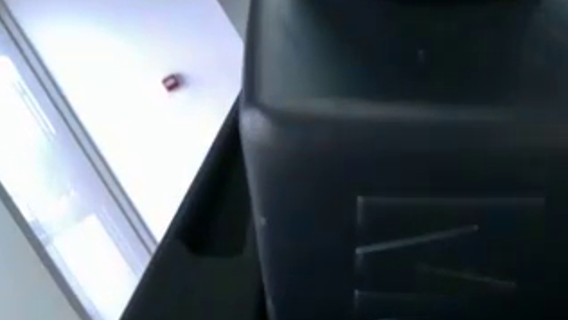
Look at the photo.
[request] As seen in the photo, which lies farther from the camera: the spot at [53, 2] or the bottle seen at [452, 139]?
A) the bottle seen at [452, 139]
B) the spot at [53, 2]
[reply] B
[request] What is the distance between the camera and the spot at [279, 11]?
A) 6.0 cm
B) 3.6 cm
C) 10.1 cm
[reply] A
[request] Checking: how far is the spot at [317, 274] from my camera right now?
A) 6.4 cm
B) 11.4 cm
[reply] A
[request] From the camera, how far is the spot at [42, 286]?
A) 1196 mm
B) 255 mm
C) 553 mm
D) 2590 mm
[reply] D
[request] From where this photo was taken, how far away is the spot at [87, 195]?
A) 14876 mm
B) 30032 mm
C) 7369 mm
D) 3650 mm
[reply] D
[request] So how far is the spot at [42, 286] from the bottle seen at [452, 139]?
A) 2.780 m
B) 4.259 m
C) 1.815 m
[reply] A
